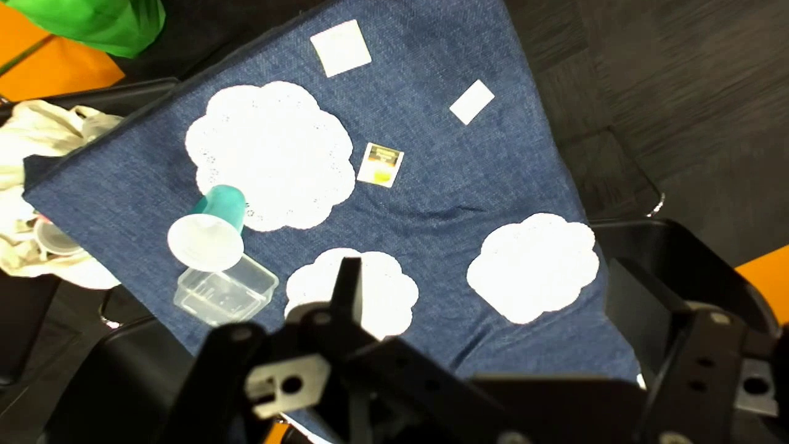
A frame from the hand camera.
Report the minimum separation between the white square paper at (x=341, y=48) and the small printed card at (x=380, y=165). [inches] 4.5
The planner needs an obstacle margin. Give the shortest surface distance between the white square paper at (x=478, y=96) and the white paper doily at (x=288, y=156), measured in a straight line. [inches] 6.2
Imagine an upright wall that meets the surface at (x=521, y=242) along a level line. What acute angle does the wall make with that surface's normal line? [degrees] 1
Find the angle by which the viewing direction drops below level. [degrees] 58
